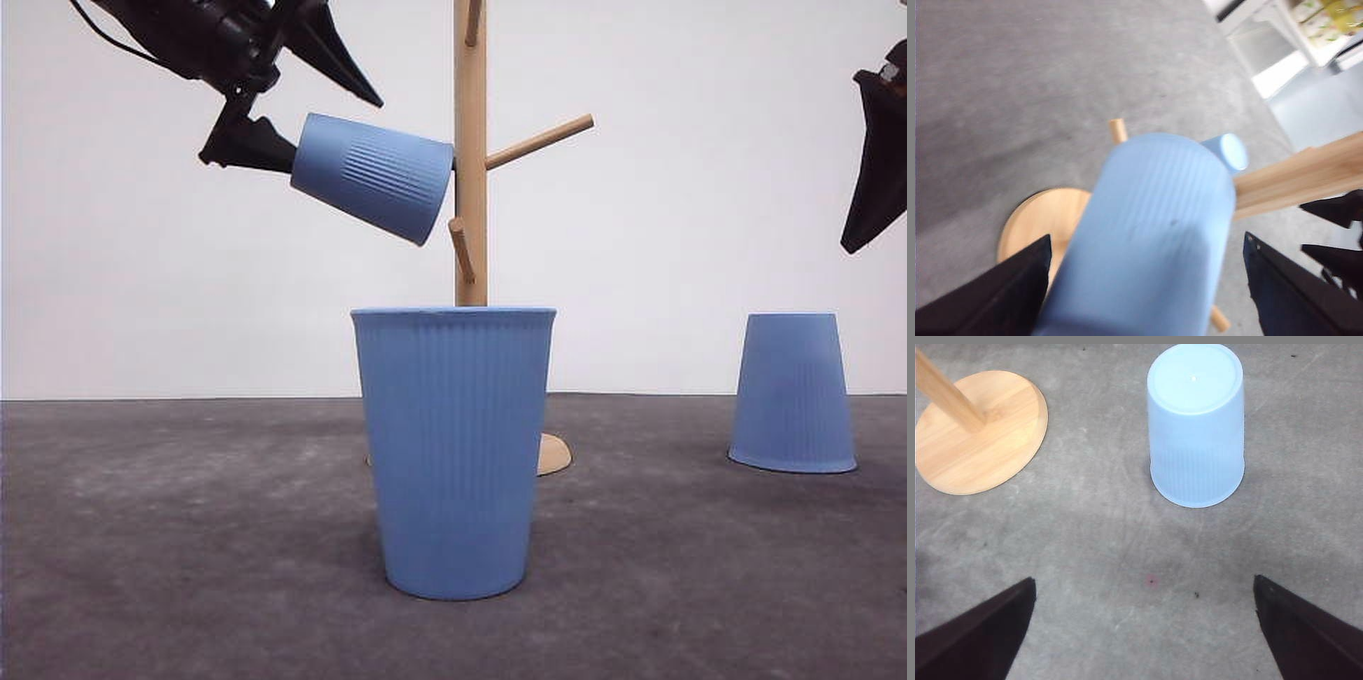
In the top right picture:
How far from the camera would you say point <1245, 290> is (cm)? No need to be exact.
52 centimeters
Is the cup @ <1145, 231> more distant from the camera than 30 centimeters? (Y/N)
N
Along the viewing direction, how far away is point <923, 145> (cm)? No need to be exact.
31 centimeters
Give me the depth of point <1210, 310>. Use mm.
112 millimeters
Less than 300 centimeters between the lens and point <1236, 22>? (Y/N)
Y
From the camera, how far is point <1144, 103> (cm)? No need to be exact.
53 centimeters
